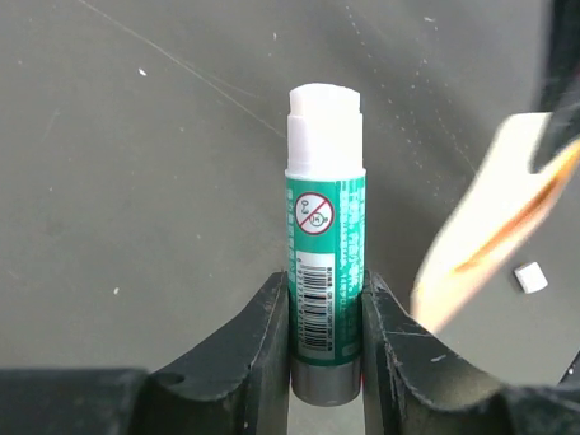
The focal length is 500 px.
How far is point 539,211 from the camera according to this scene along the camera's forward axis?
0.28 metres

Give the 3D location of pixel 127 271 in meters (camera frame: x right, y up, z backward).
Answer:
(-0.105, -0.035, -0.329)

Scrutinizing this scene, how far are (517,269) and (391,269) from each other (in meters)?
0.12

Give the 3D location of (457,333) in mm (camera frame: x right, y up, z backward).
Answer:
(132, -92, -383)

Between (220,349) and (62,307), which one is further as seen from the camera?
(62,307)

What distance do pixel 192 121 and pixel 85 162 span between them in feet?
0.26

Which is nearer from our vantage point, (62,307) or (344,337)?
(344,337)

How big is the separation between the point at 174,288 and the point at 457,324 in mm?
218

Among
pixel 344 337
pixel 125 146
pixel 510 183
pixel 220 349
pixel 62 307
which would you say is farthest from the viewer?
pixel 125 146

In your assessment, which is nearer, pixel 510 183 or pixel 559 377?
pixel 510 183

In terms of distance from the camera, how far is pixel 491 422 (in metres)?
0.04

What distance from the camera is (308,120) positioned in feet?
0.37

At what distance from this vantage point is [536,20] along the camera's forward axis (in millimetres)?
516

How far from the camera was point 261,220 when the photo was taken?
0.36 metres

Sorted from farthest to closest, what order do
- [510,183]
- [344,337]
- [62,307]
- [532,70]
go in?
[532,70] → [62,307] → [510,183] → [344,337]

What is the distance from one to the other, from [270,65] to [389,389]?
14.17 inches

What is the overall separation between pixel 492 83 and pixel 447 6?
0.09 meters

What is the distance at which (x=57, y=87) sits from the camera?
0.35 meters

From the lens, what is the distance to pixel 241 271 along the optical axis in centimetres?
35.0

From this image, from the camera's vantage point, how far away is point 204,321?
0.33m

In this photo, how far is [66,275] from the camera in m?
0.32

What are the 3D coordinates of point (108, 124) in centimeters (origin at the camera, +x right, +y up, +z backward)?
(-12.6, 6.5, -35.4)

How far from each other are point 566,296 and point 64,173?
41.6cm
